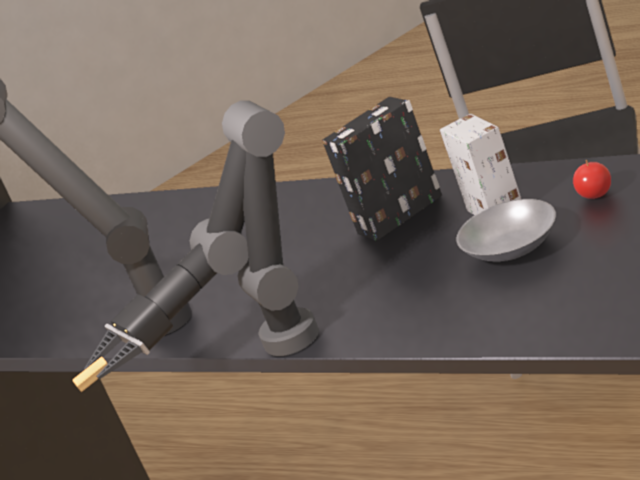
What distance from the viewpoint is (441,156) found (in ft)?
16.350

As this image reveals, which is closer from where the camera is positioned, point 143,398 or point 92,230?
point 92,230

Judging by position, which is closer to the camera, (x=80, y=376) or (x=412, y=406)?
(x=80, y=376)

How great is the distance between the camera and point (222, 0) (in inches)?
218.72

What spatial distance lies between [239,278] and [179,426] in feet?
5.669

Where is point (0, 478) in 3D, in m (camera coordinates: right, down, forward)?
(-0.700, 0.522, 3.391)

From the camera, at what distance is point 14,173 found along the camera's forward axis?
5.248 meters

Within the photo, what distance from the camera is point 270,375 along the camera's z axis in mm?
4181

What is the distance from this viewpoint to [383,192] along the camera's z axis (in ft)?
8.791

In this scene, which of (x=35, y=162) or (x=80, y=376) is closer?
(x=80, y=376)

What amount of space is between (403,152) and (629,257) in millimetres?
491

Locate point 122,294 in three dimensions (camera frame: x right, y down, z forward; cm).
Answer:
(-36.4, 10.0, 285.4)

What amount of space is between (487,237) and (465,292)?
14.7 cm

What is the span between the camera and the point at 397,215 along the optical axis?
8.883ft

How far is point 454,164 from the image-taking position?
103.19 inches

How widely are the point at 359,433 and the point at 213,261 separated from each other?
4.871 ft

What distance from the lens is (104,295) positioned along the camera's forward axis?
2.876 m

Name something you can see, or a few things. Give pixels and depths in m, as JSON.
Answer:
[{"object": "block", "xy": [89, 374], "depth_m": 2.349}, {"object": "bowl", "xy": [507, 230], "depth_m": 2.557}]
